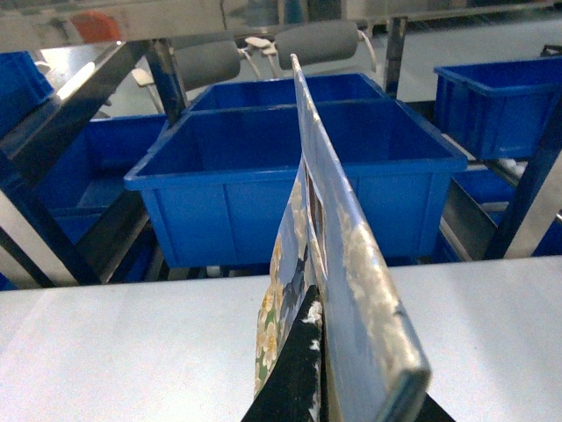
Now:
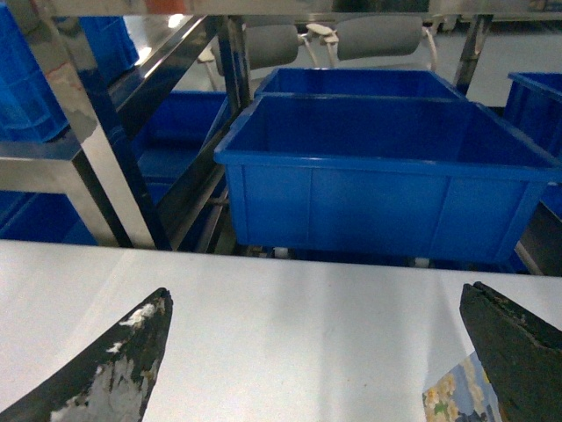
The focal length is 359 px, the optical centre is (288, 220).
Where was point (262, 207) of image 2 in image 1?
[183, 228]
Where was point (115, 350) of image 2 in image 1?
on the gripper
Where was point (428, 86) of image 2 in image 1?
[358, 88]
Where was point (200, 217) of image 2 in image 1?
[137, 244]
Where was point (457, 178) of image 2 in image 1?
[366, 178]
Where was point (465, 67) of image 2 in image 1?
[392, 65]
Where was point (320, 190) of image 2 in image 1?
[236, 204]
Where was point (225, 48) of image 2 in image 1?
[156, 71]
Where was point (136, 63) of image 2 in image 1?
[48, 97]
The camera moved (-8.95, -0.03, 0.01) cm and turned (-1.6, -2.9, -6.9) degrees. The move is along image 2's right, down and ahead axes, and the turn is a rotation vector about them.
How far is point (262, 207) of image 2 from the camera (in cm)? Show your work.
Match in image 1: (183, 228)
Lens distortion: small
Corrected for the turn = (183, 228) rotated by (1.6, 2.9, 6.9) degrees = (203, 207)
Parallax in x = 203 - 262 = -59 px
Pixels from centre = 203 - 288 = -85 px
Depth = (focal length * move right - pixels from centre * move ahead) / parallax = (359 * (-8.95) - (-85) * 0.01) / (-59) = (-3213.05 - (-0.85)) / (-59) = -3212.2 / (-59) = 54.4 cm
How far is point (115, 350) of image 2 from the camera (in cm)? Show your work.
Match in image 1: it moves with the camera, so can't triangulate
Depth ~ 7.1 cm
